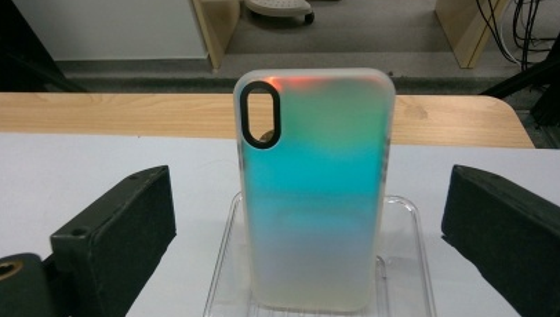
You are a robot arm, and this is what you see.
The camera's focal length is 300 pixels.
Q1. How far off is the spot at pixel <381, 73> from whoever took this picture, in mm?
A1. 130

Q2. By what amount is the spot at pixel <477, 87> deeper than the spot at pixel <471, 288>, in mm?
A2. 1052

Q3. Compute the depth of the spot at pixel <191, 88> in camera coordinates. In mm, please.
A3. 1411

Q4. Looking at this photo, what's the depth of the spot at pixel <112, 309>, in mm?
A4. 64

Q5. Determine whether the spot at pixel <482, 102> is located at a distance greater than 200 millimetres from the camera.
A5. yes

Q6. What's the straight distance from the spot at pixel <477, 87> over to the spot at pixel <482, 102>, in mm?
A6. 1123

